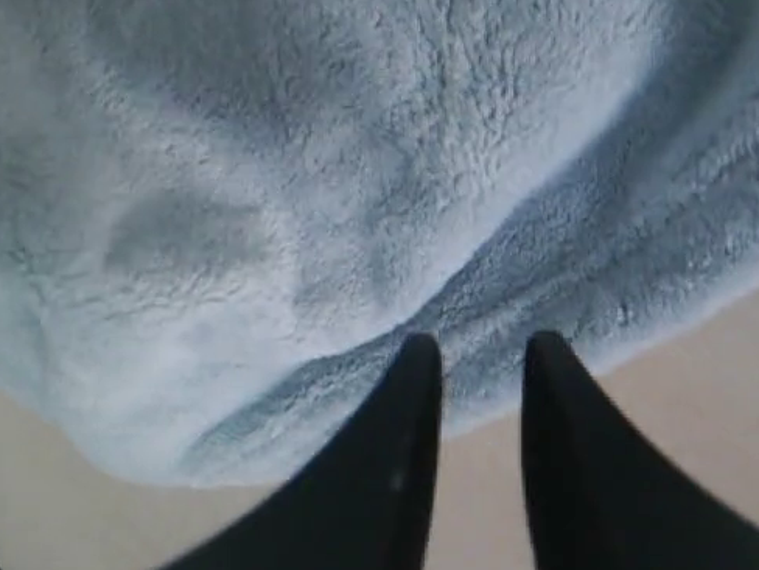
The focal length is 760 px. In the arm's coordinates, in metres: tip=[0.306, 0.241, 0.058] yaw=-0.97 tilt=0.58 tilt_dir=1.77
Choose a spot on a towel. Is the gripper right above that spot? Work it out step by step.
Towel: pixel (510, 117)
Going straight down, the gripper lands at: (602, 310)
Offset right in the picture ≈ -0.021 m
Offset up in the picture ≈ 0.041 m
Picture right, in the arm's axes = (cos(yaw), sin(yaw)) = (cos(-0.97), sin(-0.97)) = (0.565, -0.825)
Picture up, in the arm's axes = (-sin(yaw), cos(yaw)) = (0.825, 0.565)
Move = offset right * picture right + offset up * picture up = -0.021 * (0.565, -0.825) + 0.041 * (0.825, 0.565) = (0.022, 0.040) m
Goal = tip + move = (0.306, 0.241) + (0.022, 0.040) = (0.328, 0.281) m
Distance to move = sqrt(0.022^2 + 0.040^2) = 0.046 m
Lined up (within 0.02 m)? 0.046 >= 0.02, so no
